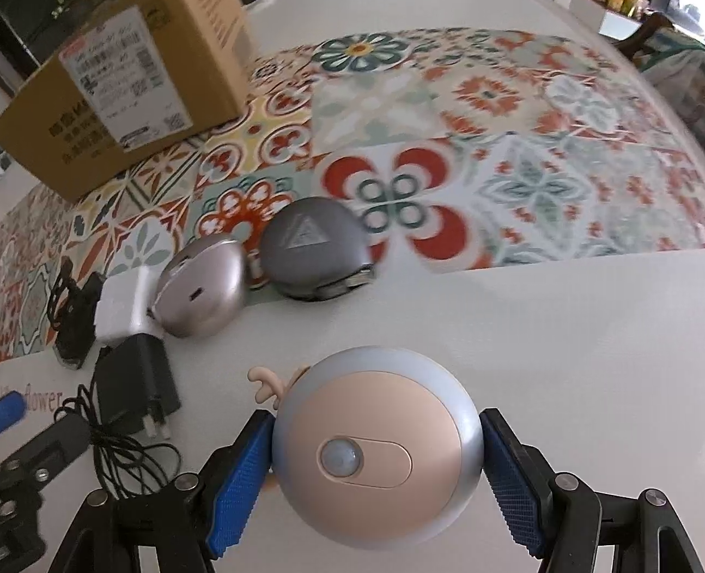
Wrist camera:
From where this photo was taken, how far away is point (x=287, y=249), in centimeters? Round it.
16cm
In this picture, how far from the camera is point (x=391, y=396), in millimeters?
92mm
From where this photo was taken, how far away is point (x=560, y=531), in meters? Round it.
0.05m
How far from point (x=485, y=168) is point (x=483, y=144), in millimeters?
23mm
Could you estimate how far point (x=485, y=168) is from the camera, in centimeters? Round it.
19cm
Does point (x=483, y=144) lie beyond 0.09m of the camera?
yes
